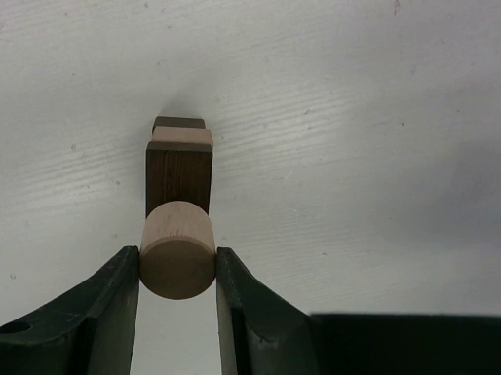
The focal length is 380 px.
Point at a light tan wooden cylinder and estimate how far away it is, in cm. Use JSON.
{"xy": [176, 256], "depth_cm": 13.8}
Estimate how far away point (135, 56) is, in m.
0.22
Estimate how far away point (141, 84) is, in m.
0.23
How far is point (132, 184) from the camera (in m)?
0.25
